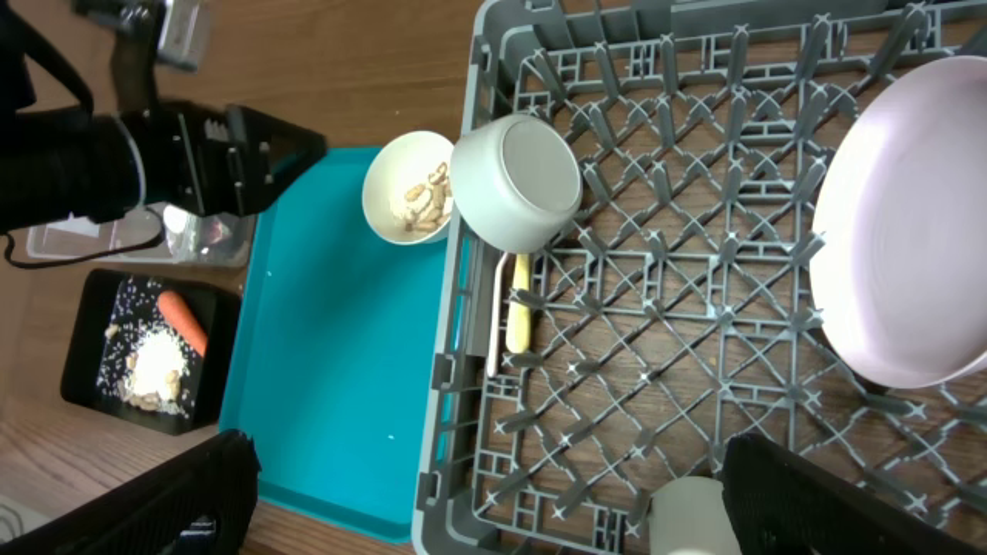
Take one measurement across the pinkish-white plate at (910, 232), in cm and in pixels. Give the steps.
Real span: about 18.4 cm
Edge pixels: (898, 79), (898, 387)
Apparent span = 387 - 79 = 308 px
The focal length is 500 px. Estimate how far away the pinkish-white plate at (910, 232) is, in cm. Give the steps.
Depth = focal length * real span / apparent span = 500 * 18.4 / 308 = 29.9 cm
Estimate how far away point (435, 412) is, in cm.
39.9
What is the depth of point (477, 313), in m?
0.45
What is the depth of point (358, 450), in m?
0.53
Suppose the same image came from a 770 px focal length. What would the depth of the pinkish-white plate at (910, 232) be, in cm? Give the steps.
Depth = focal length * real span / apparent span = 770 * 18.4 / 308 = 46.0 cm
